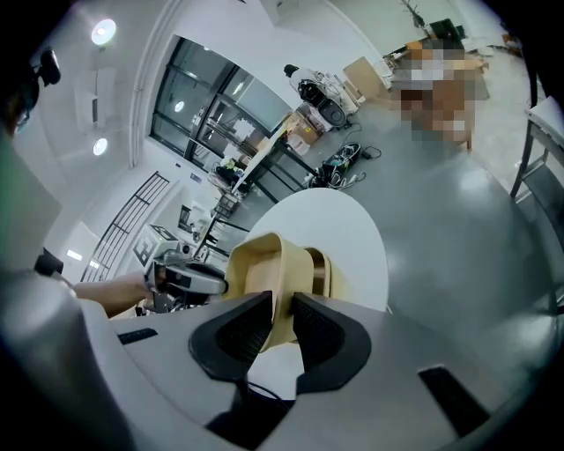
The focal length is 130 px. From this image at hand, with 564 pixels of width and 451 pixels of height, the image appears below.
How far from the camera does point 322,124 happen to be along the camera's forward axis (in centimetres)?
214.7

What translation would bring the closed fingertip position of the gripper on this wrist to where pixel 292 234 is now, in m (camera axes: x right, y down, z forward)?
(0.028, -0.039, 0.204)

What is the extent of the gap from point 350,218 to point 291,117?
298.9 cm

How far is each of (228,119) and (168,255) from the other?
4184 millimetres

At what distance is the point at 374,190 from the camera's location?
904mm

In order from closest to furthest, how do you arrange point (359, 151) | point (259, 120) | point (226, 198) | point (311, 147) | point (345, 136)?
point (359, 151), point (345, 136), point (311, 147), point (259, 120), point (226, 198)

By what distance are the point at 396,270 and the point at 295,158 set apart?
141.5 centimetres

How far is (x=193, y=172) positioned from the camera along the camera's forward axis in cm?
395.8

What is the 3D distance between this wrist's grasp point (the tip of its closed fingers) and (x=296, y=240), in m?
0.186

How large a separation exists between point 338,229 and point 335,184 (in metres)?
1.167

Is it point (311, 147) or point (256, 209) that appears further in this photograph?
point (256, 209)

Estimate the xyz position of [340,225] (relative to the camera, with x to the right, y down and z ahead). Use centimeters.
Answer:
(10.0, -0.5, 22.1)

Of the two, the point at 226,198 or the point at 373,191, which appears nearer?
the point at 373,191

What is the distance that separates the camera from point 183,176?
4065 mm

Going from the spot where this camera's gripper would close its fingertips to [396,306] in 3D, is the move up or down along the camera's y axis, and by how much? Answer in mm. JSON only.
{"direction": "down", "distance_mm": 332}

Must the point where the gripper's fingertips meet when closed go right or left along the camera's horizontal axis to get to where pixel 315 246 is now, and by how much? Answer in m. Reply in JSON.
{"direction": "right", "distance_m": 0.066}

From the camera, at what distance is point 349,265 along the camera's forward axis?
0.173 metres

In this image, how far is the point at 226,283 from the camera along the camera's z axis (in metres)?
0.211

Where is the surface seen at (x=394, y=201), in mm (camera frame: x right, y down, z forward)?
(760, -189, 747)

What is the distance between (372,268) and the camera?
14.8 cm

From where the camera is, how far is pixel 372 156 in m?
1.065

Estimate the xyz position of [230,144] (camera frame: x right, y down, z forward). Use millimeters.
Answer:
(-1555, -2520, 3422)

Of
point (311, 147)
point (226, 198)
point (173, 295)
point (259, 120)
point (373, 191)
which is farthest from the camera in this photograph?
point (226, 198)

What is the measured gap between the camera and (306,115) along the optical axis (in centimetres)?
217.8

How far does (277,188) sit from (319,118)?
1.574 meters

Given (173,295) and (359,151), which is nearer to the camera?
(173,295)

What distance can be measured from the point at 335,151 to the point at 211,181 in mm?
4079
